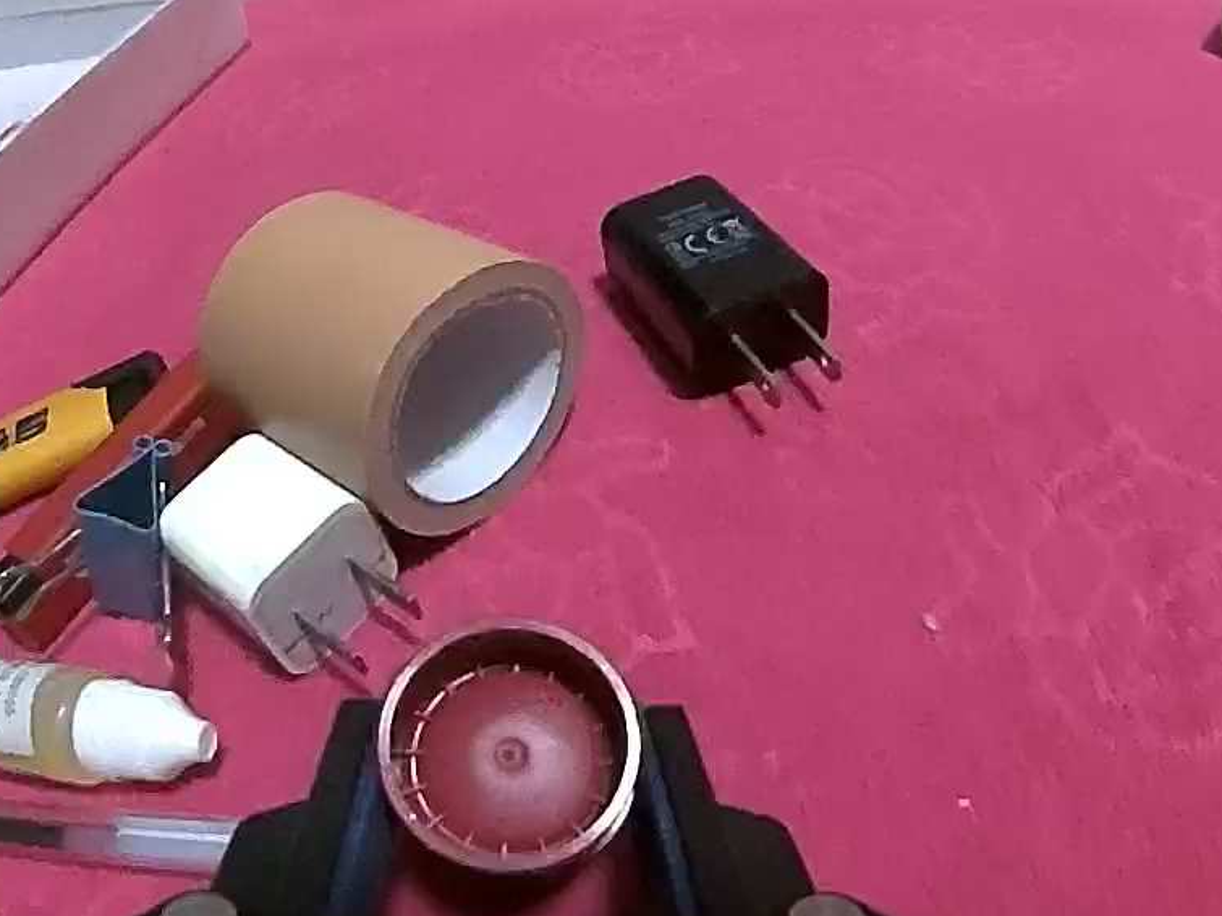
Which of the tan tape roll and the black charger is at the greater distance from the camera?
The farther one is the black charger.
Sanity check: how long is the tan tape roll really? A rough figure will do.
close to 7cm
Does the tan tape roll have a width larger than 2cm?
yes
